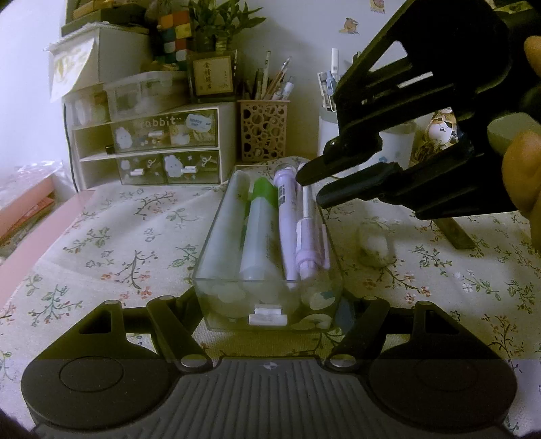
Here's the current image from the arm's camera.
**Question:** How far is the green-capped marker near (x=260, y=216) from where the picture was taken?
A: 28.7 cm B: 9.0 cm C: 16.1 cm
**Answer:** C

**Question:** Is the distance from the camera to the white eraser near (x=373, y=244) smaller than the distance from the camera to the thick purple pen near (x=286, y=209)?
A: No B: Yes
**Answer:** A

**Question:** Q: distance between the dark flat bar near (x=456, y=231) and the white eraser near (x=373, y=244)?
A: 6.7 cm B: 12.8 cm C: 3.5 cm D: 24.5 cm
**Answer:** B

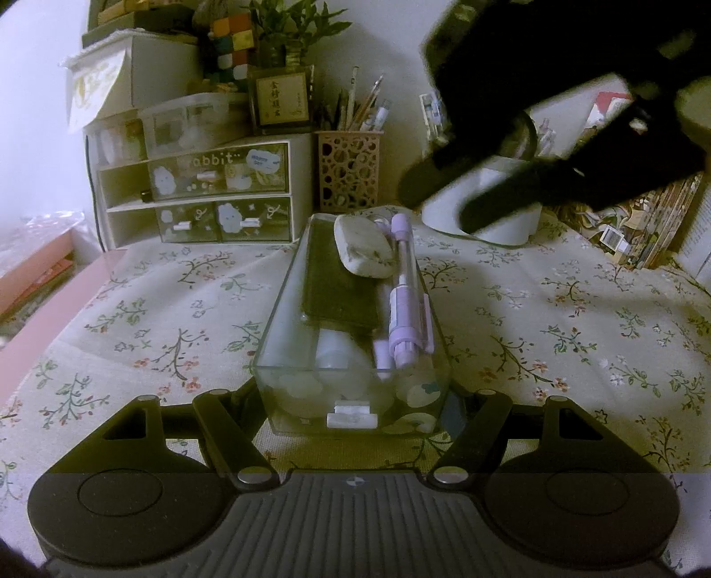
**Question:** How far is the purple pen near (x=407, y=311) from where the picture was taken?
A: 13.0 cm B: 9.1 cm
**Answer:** A

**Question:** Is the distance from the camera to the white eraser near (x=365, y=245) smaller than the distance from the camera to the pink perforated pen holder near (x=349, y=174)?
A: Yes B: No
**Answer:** A

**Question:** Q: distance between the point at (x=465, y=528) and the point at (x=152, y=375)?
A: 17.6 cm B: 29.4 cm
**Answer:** A

